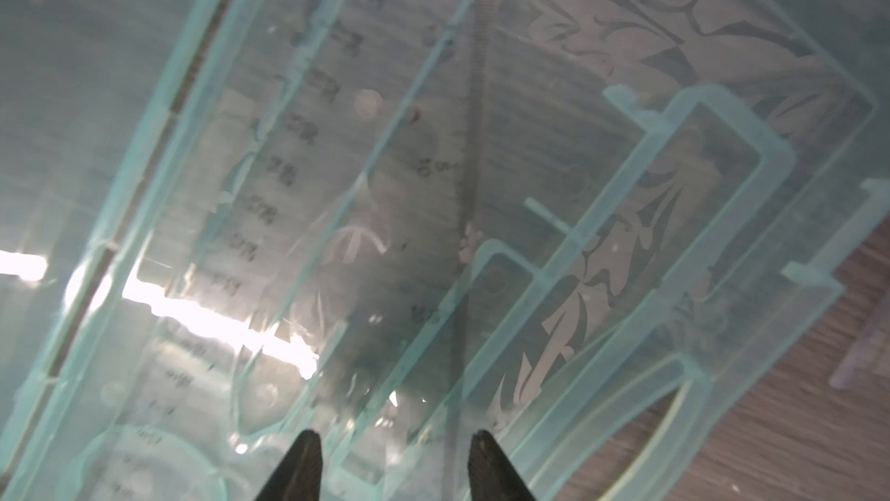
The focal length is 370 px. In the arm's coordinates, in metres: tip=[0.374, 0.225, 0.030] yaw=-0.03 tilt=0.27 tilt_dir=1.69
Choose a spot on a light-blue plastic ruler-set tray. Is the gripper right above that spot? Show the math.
Light-blue plastic ruler-set tray: at (508, 183)
Where the gripper would land: (409, 414)
Gap right in the picture ≈ 0.025 m
Gap up in the picture ≈ 0.063 m
Picture right, in the arm's axes = (cos(yaw), sin(yaw)) = (cos(-0.03), sin(-0.03)) = (1.000, -0.030)
Picture up, in the arm's axes = (-sin(yaw), cos(yaw)) = (0.030, 1.000)
Move = gap right × picture right + gap up × picture up = 0.025 × (1.000, -0.030) + 0.063 × (0.030, 1.000) = (0.027, 0.062) m
Target = tip + move = (0.374, 0.225) + (0.027, 0.062) = (0.401, 0.287) m
Distance to move = √(0.027² + 0.062²) = 0.068 m
Lined up (within 0.02 m)? 0.068 ≥ 0.02, so no
